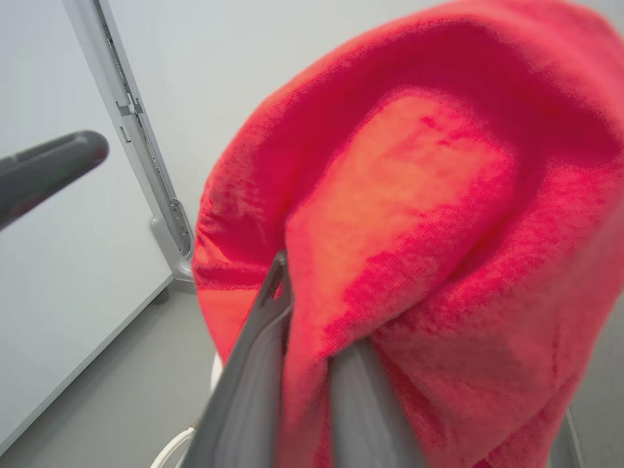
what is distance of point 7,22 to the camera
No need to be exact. 43 centimetres
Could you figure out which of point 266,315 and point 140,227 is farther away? Point 140,227
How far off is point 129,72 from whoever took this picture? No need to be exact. 68 centimetres
